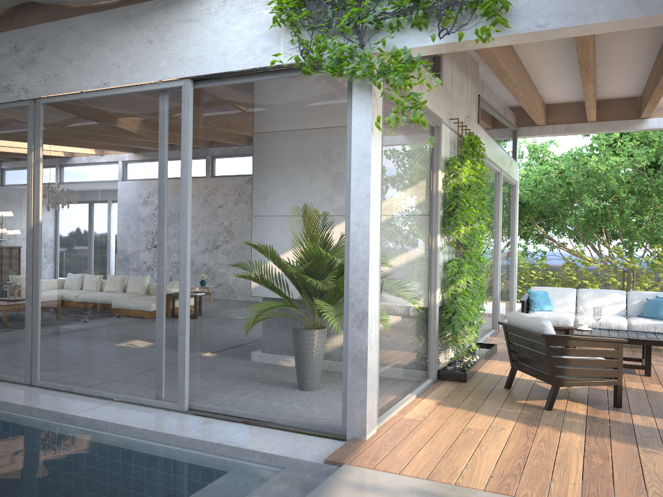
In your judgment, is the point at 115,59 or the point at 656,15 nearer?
the point at 656,15

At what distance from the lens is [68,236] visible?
208 inches

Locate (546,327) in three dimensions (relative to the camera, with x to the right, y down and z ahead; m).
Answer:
(1.82, 0.67, 4.88)

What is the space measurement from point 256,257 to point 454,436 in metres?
1.99

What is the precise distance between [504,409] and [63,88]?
486 cm

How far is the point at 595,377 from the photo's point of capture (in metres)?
4.96

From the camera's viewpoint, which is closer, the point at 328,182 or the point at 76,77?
the point at 328,182

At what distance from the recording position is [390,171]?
4564 mm

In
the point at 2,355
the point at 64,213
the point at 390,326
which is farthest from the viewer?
the point at 2,355

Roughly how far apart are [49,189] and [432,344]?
13.1ft

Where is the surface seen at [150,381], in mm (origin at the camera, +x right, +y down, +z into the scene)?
(-1533, 1127, 4864)

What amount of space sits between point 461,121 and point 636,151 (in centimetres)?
1081

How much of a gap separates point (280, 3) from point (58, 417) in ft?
12.1

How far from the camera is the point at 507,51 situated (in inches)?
252

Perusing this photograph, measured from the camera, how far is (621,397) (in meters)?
4.94

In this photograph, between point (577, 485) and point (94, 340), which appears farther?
point (94, 340)

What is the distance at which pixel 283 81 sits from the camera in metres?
4.41

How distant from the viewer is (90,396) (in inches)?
202

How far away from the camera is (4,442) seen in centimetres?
410

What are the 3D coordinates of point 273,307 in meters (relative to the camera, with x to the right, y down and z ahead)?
(-0.45, 0.46, 4.45)

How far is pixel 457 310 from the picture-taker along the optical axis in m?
5.94

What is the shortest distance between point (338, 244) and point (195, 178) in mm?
1420

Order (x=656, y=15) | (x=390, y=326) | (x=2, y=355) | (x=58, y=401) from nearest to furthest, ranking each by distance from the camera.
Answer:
(x=656, y=15)
(x=390, y=326)
(x=58, y=401)
(x=2, y=355)
